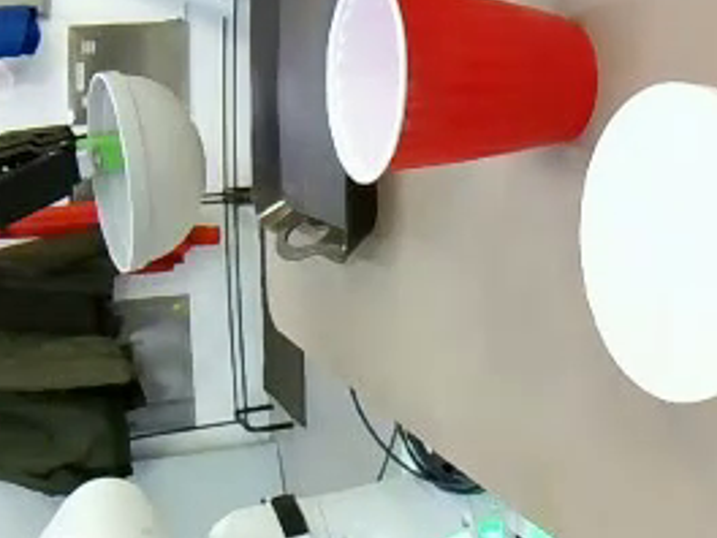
I'd like to know how much farther the spot at pixel [63, 438] is than the spot at pixel [658, 324] from where the camera is. (Unit: metres) Number only.
Answer: 3.36
Check the photo: how much farther is the spot at pixel [199, 31] than the spot at pixel [525, 107] (metres)? Number only.
Answer: 3.48
How far away from the viewer does the spot at pixel [180, 381] sit (metres)? Number only.
Answer: 4.09
Between the spot at pixel [281, 403] and the spot at pixel [324, 196], what's closest to the camera?
Answer: spot at pixel [324, 196]
What's the distance between the spot at pixel [525, 107] and the spot at pixel [658, 324] (metres)? Number only.
Answer: 0.14
